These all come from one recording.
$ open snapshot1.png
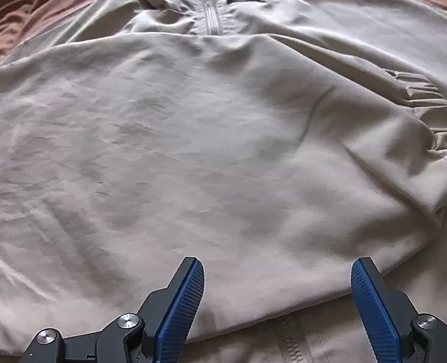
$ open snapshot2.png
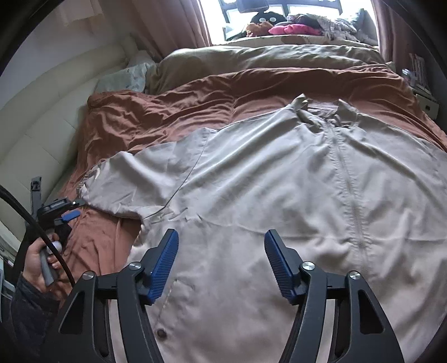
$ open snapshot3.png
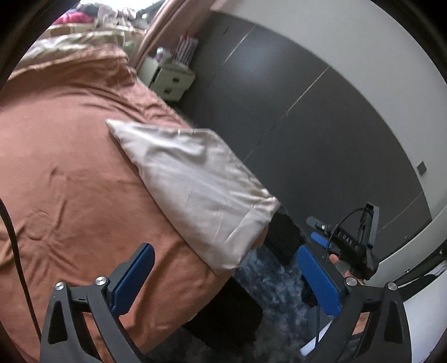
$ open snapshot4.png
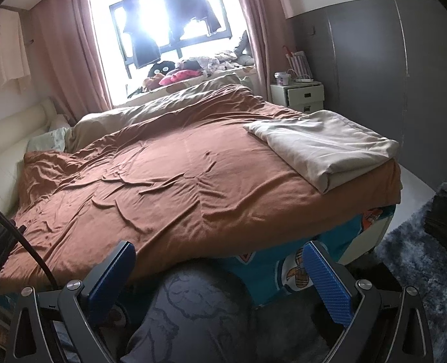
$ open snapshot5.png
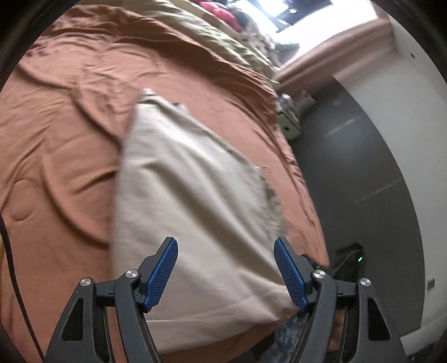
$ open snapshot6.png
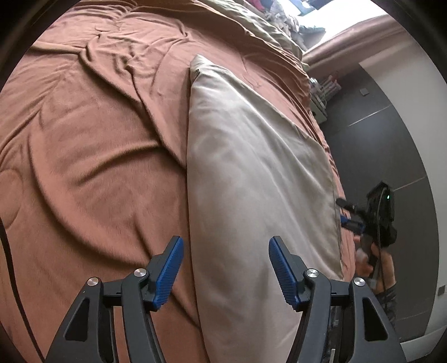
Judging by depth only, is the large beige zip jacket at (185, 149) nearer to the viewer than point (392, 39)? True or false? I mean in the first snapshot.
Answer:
True.
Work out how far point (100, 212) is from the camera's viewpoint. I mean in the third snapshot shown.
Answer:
232 mm.
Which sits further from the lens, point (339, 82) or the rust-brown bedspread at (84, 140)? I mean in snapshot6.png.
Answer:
Point (339, 82).
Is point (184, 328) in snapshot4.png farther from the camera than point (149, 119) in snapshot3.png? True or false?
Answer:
False.
